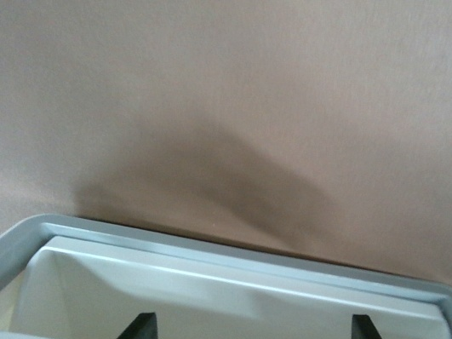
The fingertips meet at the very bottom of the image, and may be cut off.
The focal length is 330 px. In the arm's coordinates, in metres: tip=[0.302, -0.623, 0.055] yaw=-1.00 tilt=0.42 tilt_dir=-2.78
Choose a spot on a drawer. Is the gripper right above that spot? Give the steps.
Drawer: at (248, 282)
Going straight down, the gripper lands at: (254, 332)
Offset right in the picture ≈ -0.009 m
Offset up in the picture ≈ 0.000 m
Picture right, in the arm's axes = (cos(yaw), sin(yaw)) = (cos(-1.00), sin(-1.00)) = (0.540, -0.841)
Picture up, in the arm's axes = (-sin(yaw), cos(yaw)) = (0.841, 0.540)
Move = offset right · picture right + offset up · picture up = -0.009 · (0.540, -0.841) + 0.000 · (0.841, 0.540) = (-0.005, 0.008) m
Goal = tip + move = (0.302, -0.623) + (-0.005, 0.008) = (0.297, -0.615) m
Distance to move = √((-0.005)² + 0.008²) = 0.009 m
Lined up (within 0.02 m)? 0.009 < 0.02, so yes
